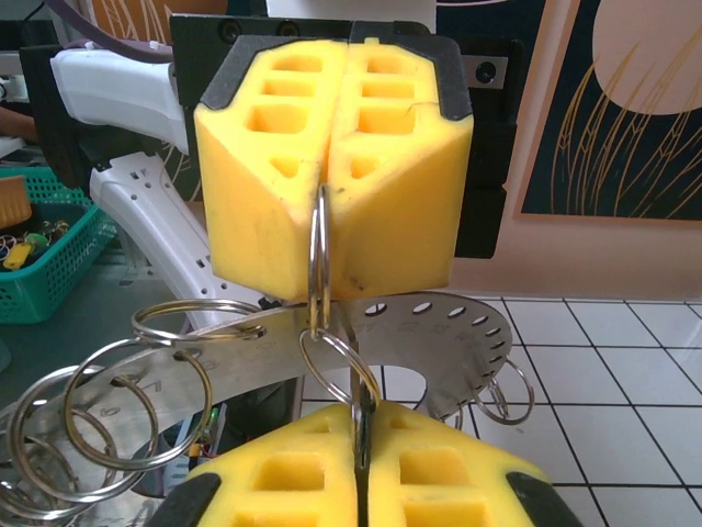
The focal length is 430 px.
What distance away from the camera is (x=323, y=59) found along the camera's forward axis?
3.68 inches

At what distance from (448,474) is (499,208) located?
90mm

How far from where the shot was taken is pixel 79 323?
607 millimetres

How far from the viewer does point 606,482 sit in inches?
17.27

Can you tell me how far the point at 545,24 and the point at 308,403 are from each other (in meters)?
0.555

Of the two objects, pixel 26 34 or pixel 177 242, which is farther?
pixel 26 34

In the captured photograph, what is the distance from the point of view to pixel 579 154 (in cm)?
63.9

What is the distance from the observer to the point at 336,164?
0.067 m

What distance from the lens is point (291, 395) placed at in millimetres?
507

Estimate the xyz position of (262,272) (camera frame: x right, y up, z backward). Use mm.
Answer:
(-15, -1, -73)

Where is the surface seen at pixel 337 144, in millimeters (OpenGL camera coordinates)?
(-2, 20, -70)

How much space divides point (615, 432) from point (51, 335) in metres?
0.723

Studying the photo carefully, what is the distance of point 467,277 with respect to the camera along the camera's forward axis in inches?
29.62

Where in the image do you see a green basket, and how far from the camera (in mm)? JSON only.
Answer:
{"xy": [49, 258], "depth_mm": 568}

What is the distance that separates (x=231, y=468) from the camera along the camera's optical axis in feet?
0.216

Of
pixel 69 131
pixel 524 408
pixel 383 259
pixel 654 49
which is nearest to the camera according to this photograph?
pixel 383 259

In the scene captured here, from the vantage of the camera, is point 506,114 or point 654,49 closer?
point 506,114

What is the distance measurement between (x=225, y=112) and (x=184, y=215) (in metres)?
0.361
